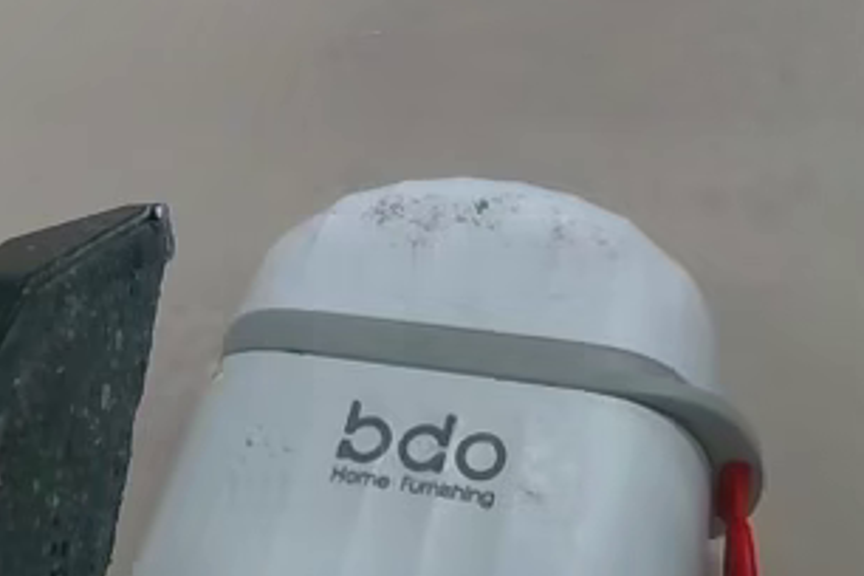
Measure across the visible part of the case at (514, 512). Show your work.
Actual size ≈ 7.0 cm
Edge pixels: (159, 512), (752, 512)
Apparent size = 752 - 159 = 593 px
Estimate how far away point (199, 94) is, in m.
0.23
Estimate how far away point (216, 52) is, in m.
0.24
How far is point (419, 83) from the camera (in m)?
0.23
